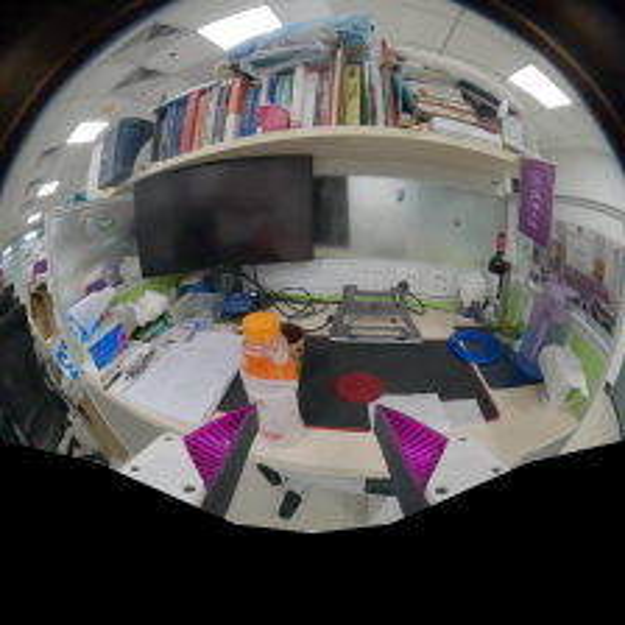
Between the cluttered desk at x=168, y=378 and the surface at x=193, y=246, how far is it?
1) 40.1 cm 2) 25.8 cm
1

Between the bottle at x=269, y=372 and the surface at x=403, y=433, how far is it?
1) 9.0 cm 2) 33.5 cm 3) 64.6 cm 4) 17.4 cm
4

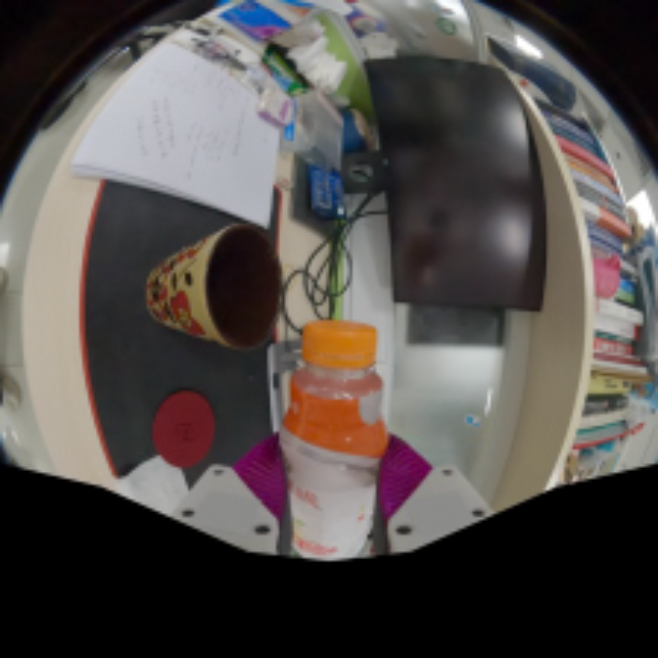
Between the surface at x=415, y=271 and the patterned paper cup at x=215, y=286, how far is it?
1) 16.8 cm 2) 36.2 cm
2

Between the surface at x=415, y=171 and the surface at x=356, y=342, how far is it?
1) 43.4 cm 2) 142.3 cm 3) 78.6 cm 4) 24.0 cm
1

